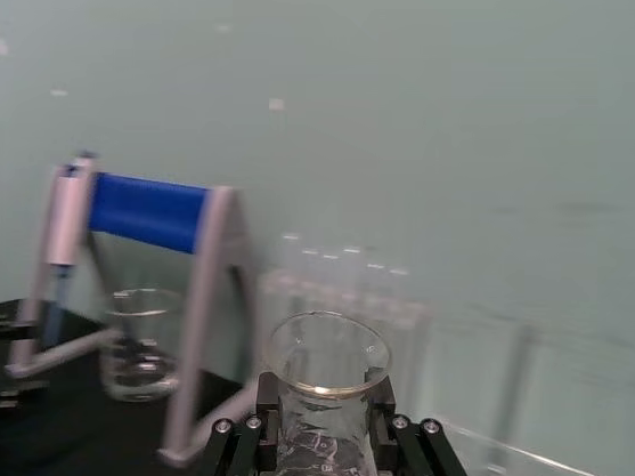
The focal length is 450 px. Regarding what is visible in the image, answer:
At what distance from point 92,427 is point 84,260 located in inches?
13.15

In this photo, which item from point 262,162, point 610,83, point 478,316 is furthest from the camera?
point 262,162

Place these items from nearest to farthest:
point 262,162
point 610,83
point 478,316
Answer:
point 610,83, point 478,316, point 262,162

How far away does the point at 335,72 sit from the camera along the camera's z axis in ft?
1.475

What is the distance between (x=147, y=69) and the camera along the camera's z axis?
58.0 centimetres

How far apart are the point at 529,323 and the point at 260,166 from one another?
0.320 m

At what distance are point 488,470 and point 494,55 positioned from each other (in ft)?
1.222

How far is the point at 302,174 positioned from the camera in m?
0.490

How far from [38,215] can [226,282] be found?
1.461 ft

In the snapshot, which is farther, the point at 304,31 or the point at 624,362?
the point at 304,31

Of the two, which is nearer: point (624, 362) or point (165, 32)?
point (624, 362)

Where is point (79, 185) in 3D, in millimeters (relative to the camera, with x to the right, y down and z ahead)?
(-275, -61, 508)

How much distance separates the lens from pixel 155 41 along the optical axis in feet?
1.853

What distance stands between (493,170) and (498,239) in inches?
2.35

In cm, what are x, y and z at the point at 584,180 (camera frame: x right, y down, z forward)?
(20.9, -4.5, 35.8)

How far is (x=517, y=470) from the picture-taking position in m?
0.409

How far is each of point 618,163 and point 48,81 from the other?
765 millimetres

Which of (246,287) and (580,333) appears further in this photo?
(246,287)

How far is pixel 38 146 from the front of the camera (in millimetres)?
738

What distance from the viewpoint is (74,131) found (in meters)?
0.682

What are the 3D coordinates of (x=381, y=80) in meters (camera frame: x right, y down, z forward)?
(0.060, -0.149, 0.428)

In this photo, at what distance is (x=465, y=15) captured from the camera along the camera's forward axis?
0.382m

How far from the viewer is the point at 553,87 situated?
358 mm
